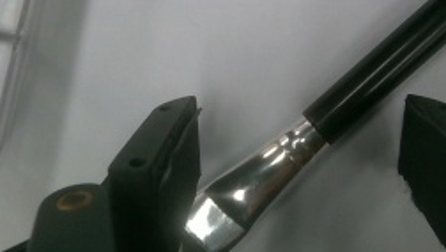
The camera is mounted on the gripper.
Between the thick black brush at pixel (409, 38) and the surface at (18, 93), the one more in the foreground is the thick black brush at pixel (409, 38).
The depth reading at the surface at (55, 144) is 12.6 cm.
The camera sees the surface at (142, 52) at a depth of 11.9 cm.
